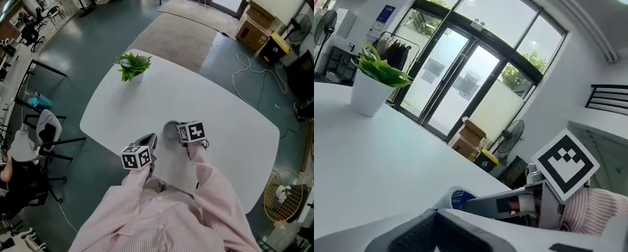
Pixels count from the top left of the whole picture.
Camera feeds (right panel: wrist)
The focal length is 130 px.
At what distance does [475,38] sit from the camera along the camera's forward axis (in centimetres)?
277.0

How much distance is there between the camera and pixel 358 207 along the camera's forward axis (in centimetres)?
9.5

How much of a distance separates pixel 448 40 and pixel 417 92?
55.02 inches

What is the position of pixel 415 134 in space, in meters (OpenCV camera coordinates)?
(-0.177, 0.025, 0.393)

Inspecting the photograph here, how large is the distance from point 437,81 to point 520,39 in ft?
7.300

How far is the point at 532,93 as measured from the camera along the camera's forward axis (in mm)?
3092

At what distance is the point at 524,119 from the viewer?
298.8cm

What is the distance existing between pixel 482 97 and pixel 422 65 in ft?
5.120

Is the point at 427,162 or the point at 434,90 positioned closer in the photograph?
the point at 427,162

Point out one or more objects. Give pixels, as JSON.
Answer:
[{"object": "roll", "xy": [459, 199]}]

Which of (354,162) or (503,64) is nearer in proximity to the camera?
(354,162)

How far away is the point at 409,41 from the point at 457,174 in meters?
2.949

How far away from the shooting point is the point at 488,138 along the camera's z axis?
10.550ft

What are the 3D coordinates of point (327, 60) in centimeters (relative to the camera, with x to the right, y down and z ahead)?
(-302.7, -171.5, 166.9)

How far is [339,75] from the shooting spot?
1920 mm

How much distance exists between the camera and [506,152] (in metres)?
3.037

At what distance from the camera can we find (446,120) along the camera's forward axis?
3033 millimetres

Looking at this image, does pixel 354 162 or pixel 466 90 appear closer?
pixel 354 162
